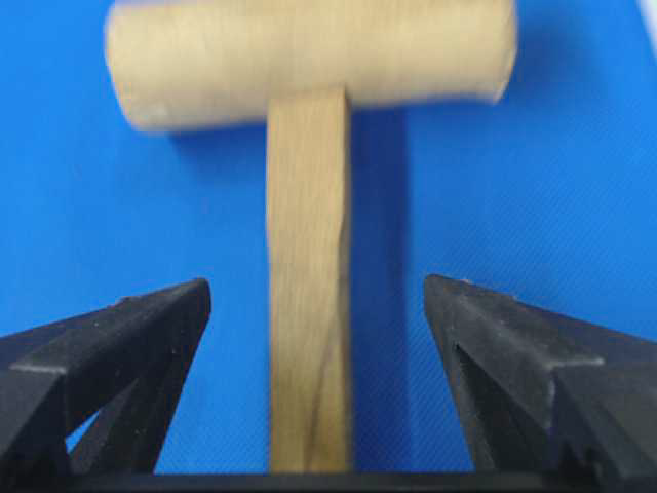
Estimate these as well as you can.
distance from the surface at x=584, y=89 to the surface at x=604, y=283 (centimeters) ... 6
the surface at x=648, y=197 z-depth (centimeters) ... 17
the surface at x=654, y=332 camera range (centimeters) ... 16
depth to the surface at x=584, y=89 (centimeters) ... 19
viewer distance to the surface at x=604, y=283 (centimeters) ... 17
